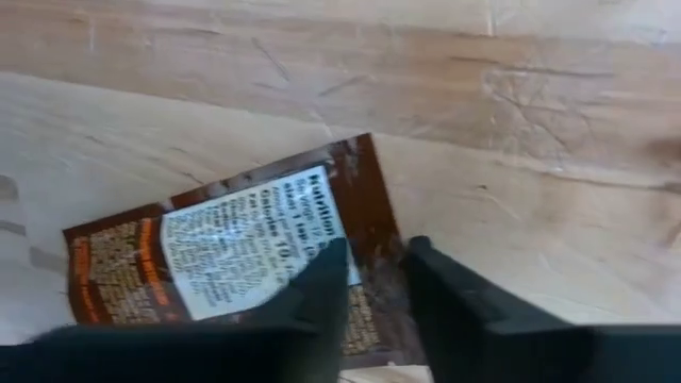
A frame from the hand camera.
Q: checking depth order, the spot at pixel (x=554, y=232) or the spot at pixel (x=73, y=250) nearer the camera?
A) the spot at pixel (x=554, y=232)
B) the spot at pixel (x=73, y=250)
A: A
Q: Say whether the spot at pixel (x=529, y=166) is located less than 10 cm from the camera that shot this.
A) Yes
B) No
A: A
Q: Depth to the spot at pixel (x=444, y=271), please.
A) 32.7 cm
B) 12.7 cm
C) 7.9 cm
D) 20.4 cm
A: C
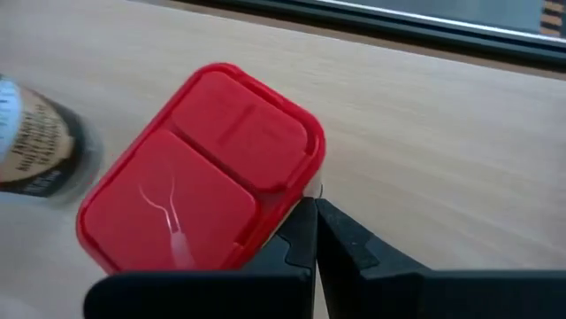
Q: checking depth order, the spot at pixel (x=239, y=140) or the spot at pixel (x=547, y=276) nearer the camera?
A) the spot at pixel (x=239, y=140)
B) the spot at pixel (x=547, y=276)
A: B
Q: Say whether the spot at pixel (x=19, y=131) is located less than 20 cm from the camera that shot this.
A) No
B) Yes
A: B
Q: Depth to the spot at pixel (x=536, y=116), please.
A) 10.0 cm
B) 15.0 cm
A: B
